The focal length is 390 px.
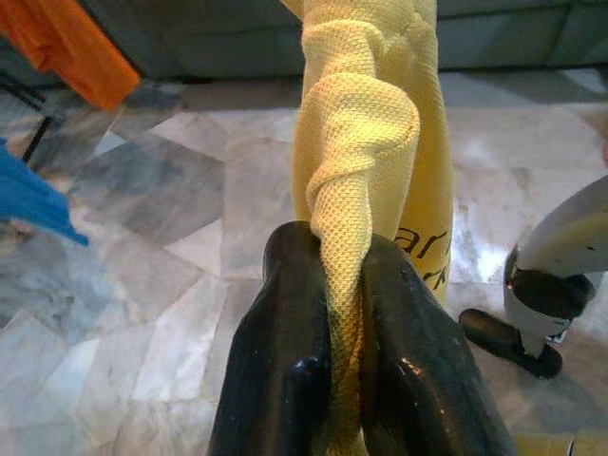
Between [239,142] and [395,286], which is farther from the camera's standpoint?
[239,142]

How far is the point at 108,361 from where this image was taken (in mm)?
873

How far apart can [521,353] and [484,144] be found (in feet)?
1.884

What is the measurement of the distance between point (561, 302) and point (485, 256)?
437mm

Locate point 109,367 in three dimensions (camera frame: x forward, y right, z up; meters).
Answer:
(0.866, -0.448, -0.316)

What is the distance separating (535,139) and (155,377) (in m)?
1.121

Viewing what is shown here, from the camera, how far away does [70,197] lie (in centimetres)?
111.2

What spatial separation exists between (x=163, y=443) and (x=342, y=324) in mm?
878

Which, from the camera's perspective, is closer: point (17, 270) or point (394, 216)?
point (394, 216)

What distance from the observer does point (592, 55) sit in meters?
1.027

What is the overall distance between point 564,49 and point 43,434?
62.05 inches

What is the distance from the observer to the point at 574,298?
44.6 cm

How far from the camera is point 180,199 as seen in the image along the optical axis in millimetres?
1053

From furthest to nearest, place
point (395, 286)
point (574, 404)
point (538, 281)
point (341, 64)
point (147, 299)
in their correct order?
point (147, 299) → point (574, 404) → point (538, 281) → point (341, 64) → point (395, 286)

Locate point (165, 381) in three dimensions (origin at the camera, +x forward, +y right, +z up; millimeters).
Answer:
(834, -309, -335)

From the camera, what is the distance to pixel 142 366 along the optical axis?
2.809 feet

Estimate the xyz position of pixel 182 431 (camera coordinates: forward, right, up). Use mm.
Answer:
(784, -255, -419)

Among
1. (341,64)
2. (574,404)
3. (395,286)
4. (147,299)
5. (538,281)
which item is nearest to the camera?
(395,286)

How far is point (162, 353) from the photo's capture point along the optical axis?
86.4cm

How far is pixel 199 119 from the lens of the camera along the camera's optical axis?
3.919ft

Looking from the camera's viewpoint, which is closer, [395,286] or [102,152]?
[395,286]

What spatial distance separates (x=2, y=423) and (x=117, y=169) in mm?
680

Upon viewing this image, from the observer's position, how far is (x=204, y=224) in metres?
1.007
